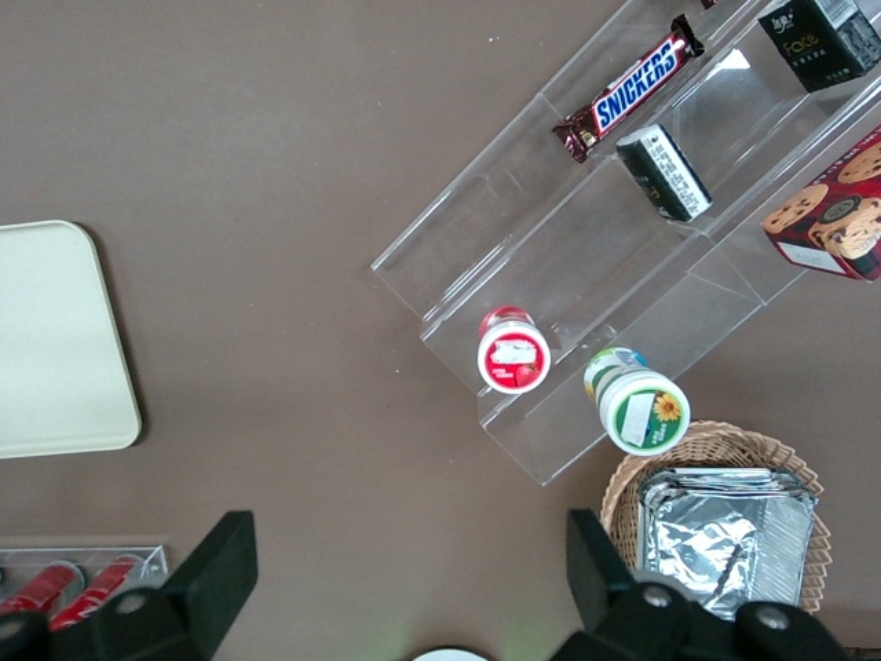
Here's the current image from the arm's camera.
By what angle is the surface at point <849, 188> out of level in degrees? approx. 88°
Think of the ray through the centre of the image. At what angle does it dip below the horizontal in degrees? approx. 76°
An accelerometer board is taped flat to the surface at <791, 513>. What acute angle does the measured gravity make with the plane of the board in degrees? approx. 79°
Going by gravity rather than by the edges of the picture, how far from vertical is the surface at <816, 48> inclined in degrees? approx. 3°
